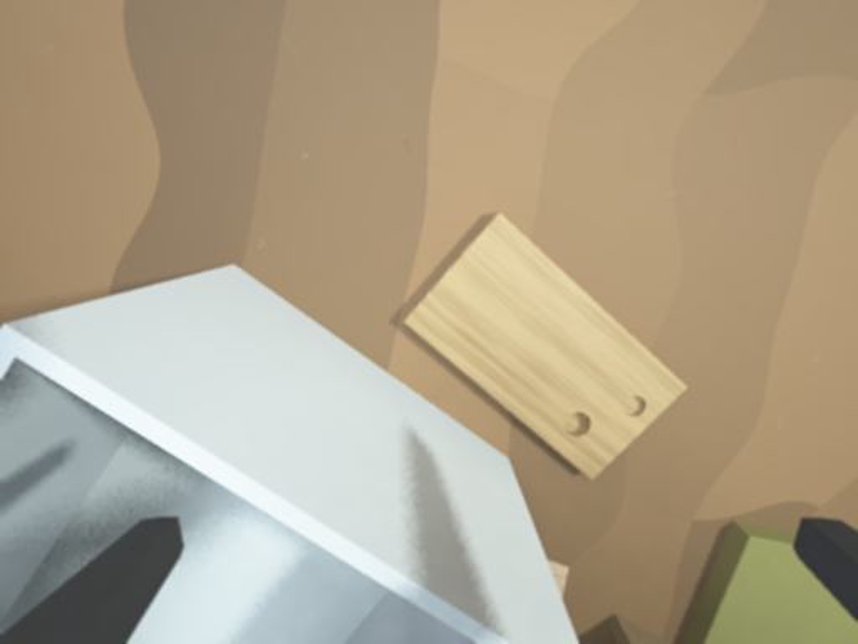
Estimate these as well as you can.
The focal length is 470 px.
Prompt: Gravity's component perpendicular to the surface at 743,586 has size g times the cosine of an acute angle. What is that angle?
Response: 0 deg

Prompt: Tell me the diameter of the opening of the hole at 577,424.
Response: 1.2 cm

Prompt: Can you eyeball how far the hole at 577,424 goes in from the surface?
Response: 0.5 cm

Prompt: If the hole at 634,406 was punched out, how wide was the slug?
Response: 1.0 cm

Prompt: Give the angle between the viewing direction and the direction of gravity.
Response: 13 deg

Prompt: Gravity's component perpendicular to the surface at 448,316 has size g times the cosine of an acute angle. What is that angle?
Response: 0 deg

